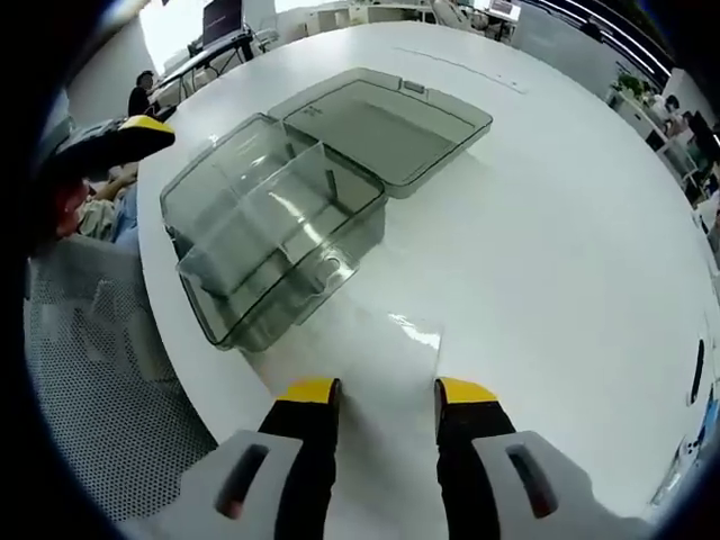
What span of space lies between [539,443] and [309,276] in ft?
0.383

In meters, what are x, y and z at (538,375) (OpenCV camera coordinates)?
(0.102, 0.065, 0.117)

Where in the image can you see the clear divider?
(414, 335)

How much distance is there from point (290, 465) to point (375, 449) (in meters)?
0.084

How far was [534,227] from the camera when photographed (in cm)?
15.7

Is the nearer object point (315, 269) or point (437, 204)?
point (315, 269)

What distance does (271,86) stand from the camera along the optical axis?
282 mm

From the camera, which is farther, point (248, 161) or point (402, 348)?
point (248, 161)

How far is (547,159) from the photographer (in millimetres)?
192

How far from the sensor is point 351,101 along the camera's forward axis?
0.584 feet

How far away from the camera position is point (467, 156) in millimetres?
187

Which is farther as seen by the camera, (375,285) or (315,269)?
(375,285)

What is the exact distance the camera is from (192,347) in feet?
0.430

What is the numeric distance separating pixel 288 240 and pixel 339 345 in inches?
3.20

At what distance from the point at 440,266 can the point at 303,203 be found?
99mm

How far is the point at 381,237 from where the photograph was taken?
153mm

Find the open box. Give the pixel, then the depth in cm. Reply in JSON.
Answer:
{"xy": [275, 242], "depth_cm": 15.1}

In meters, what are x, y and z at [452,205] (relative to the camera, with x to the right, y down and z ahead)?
(0.055, -0.051, 0.166)

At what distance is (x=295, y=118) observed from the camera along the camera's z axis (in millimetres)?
164
